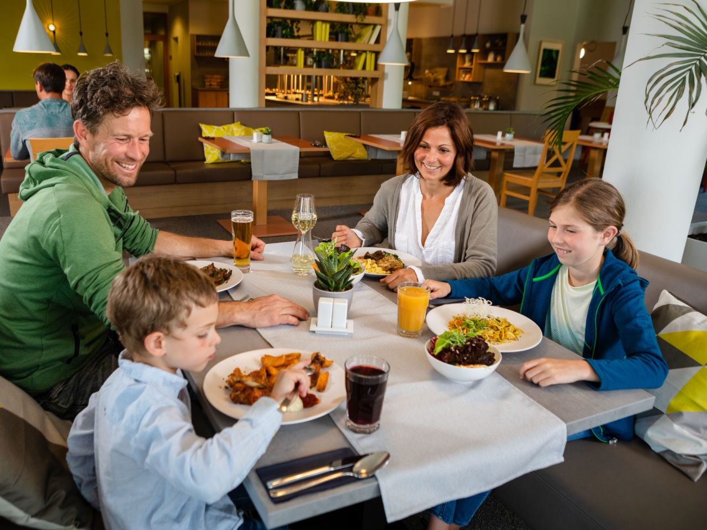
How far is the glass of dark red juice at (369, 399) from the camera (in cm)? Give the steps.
Opposite edges: (366, 355), (366, 434)
Physical size ≈ 14.1 cm
Size in the image = 434 − 355 = 79 px
Focal length ≈ 580 px
Distance from the camera = focal length × physical size / size in the image = 580 × 14.1 / 79 = 103.5 cm
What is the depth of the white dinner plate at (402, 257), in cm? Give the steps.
Opposite edges: (354, 257), (416, 257)
Physical size ≈ 22.0 cm
Size in the image = 416 − 354 = 62 px
Distance from the camera = focal length × physical size / size in the image = 580 × 22.0 / 62 = 205.8 cm
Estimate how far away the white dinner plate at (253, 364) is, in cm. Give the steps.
Opposite edges: (202, 386), (345, 387)
Physical size ≈ 28.5 cm
Size in the image = √((345 − 202)² + (387 − 386)²) = 143 px
Distance from the camera = focal length × physical size / size in the image = 580 × 28.5 / 143 = 115.6 cm
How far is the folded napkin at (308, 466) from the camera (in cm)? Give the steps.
Opposite edges: (260, 481), (363, 456)
Physical size ≈ 17.1 cm
Size in the image = √((363 − 260)² + (481 − 456)²) = 106 px
Distance from the camera = focal length × physical size / size in the image = 580 × 17.1 / 106 = 93.6 cm
